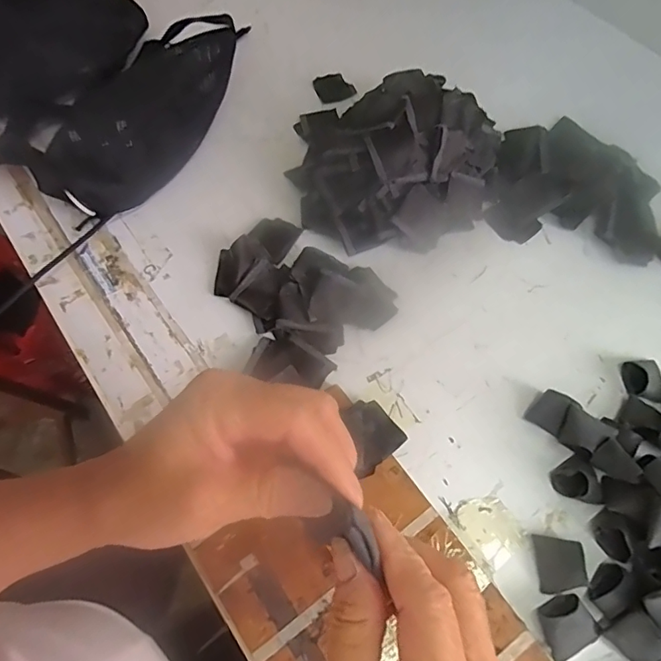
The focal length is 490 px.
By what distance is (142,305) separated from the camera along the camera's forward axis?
50.6 cm

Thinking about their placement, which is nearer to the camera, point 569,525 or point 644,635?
point 644,635

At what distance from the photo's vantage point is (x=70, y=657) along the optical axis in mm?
330

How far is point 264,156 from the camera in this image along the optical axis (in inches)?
23.79

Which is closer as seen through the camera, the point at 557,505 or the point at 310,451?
the point at 310,451

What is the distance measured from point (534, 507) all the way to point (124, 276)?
46.0 cm

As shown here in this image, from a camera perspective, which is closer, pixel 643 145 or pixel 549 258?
pixel 549 258

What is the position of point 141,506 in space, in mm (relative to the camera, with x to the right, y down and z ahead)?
(-72, 67, 185)

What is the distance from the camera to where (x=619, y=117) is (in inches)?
35.09

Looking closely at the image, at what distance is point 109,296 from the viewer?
510 millimetres

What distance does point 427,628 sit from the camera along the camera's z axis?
161 millimetres

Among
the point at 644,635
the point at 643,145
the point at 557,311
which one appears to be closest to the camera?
the point at 644,635

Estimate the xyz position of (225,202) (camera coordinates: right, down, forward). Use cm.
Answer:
(-12.2, -14.9, 56.6)

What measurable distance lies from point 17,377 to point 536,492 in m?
1.120

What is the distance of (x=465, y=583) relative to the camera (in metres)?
0.181

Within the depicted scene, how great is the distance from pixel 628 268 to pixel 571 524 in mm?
288

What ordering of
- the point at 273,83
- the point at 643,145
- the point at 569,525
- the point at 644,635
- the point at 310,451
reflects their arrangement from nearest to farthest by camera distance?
the point at 310,451
the point at 644,635
the point at 569,525
the point at 273,83
the point at 643,145

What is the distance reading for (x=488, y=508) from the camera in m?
0.426

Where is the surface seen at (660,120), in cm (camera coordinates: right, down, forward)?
(58.7, -37.3, 87.3)

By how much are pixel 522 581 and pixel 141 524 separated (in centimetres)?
34.4

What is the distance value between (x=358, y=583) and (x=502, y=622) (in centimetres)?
26.6

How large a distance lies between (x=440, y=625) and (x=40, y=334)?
1142 mm

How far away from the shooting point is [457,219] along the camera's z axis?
55.4 centimetres
